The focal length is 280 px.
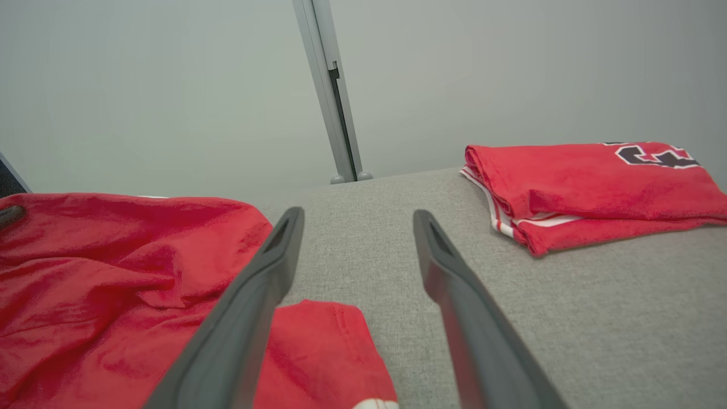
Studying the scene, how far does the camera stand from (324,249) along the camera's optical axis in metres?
0.267

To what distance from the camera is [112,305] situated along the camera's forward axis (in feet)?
0.752

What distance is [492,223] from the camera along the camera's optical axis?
240 mm

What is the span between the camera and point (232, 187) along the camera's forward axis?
2.493 ft

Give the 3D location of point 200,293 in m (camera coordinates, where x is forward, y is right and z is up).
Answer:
(0.213, -0.122, -0.073)

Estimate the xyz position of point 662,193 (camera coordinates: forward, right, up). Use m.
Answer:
(0.223, 0.255, 0.004)

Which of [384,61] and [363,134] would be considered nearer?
[384,61]

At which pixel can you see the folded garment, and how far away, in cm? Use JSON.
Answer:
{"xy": [585, 187], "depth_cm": 23.9}

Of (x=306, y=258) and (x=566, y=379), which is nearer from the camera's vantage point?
(x=566, y=379)

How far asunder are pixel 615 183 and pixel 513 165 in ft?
0.280

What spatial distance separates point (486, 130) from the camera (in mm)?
622

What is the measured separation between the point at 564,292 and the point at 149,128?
0.872 metres

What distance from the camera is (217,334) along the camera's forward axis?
2.34 inches

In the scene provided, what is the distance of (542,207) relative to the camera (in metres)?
0.230

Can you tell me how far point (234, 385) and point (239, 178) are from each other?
2.481 feet

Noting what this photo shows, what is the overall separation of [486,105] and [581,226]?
0.446 m

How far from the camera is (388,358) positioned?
0.551 ft
